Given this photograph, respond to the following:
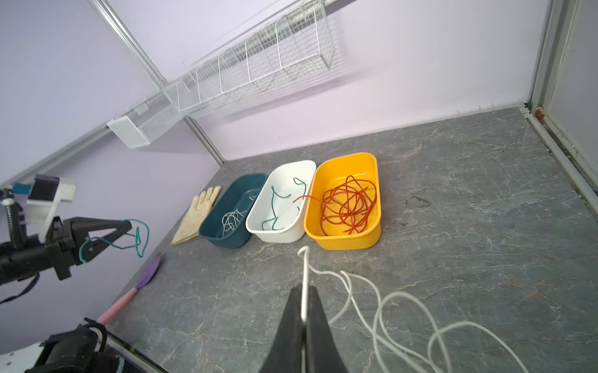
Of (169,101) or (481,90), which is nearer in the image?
(481,90)

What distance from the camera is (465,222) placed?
38.7 cm

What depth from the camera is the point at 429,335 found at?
11.81 inches

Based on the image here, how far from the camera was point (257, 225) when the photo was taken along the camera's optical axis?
572 mm

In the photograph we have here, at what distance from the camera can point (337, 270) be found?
0.423 metres

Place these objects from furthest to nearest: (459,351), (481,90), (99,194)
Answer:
(99,194)
(481,90)
(459,351)

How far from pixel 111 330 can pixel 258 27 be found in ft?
3.018

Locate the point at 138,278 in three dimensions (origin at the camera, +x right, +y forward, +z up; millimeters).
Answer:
(-546, 697, -310)

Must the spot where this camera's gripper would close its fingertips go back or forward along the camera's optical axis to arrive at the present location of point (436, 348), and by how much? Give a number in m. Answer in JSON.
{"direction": "forward", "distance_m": 0.193}

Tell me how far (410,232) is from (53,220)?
0.648 m

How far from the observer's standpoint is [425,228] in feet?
1.337

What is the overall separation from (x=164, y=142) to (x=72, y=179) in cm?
31.8

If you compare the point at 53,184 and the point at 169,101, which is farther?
the point at 169,101

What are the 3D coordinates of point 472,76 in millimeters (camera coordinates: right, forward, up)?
(452, 556, 254)

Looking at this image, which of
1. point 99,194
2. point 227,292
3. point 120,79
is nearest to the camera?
point 227,292

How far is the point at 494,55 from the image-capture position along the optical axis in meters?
0.516

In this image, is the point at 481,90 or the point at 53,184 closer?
the point at 53,184

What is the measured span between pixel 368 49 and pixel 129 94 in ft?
2.890

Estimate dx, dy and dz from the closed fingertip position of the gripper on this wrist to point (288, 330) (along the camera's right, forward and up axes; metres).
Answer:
(-0.003, -0.027, 0.005)

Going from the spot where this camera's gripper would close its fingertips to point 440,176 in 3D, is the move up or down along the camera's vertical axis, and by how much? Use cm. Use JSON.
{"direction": "up", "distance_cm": 5.5}

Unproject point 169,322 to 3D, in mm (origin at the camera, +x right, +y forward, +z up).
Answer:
(-325, 511, -329)

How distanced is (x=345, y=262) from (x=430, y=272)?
0.148 meters

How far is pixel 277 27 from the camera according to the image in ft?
2.032

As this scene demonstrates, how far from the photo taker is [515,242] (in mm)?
334

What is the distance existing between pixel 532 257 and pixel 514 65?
0.459m

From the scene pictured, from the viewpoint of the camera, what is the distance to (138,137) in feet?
2.312

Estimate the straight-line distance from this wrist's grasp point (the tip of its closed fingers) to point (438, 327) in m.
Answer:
0.323
